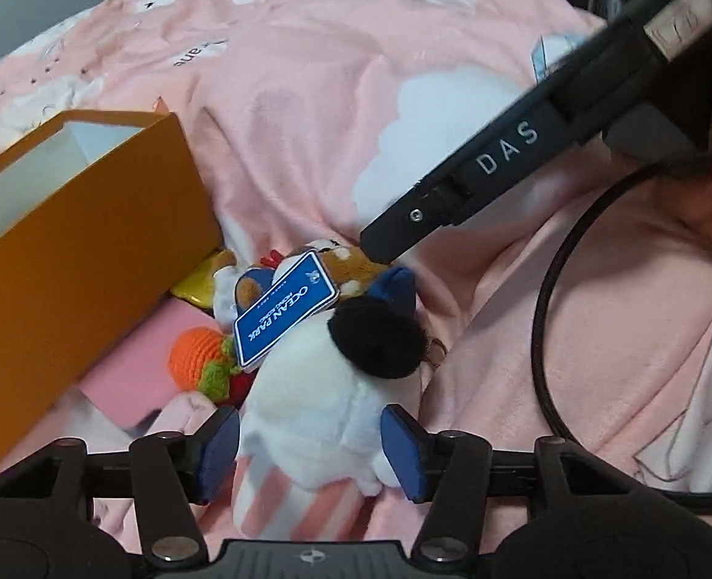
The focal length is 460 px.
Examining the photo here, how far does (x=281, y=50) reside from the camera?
0.28 meters

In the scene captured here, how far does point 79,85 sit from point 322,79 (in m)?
0.49

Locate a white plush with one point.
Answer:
(310, 406)

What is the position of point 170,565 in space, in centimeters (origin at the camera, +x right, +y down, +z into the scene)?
(-2.7, 4.1, 5.6)

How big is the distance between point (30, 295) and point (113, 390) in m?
0.08

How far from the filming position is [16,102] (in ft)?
1.56

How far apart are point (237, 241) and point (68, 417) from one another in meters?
0.16

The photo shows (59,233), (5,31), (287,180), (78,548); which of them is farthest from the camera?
(5,31)

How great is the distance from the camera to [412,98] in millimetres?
245

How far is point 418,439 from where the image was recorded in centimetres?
10.6

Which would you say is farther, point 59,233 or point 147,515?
point 59,233

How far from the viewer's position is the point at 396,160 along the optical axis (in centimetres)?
24.3

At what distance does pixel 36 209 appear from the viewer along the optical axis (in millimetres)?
201

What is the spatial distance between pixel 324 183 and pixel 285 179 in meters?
0.03

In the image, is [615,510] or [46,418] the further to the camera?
[46,418]

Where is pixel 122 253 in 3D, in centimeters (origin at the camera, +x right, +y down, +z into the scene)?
(-14.2, -2.4, 25.7)

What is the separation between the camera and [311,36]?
28.6 cm

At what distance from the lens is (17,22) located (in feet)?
3.79
